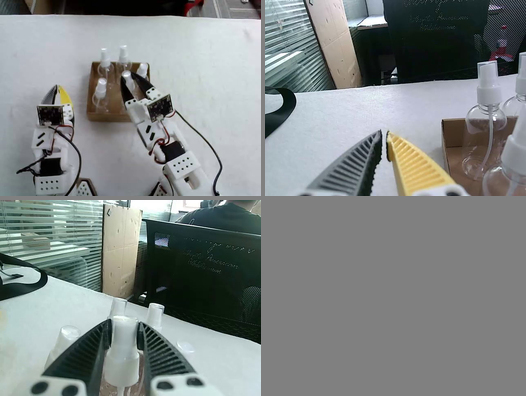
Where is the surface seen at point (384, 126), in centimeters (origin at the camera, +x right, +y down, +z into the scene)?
(-1.6, 6.0, 37.2)

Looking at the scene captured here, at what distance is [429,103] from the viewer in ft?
1.396

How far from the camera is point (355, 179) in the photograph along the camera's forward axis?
87mm

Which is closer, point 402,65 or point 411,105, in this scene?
point 411,105

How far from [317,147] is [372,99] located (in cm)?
16.8

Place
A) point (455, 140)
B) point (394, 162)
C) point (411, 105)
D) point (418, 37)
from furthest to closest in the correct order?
point (418, 37) > point (411, 105) > point (455, 140) > point (394, 162)

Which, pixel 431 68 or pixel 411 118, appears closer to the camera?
pixel 411 118

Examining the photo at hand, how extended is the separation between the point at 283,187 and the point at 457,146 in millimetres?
271

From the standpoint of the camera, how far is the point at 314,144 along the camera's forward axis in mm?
348

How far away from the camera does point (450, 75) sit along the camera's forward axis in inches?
25.47

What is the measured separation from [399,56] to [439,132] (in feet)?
1.198

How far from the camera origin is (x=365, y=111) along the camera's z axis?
0.421 metres

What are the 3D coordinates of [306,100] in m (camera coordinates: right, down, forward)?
(-0.223, 0.010, 0.483)

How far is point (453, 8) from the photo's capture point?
1.719 ft

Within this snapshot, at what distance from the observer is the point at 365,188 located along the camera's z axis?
0.290ft

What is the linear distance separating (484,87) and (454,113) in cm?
21.6

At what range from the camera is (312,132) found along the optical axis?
37.8cm

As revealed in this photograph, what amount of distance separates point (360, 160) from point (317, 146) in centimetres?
28.0

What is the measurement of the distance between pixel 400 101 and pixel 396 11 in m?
0.283

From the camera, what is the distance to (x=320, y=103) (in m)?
0.466

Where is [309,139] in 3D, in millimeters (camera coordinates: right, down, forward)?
(-162, 83, 363)

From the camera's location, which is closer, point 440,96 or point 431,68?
point 440,96

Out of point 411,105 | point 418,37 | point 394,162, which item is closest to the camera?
point 394,162
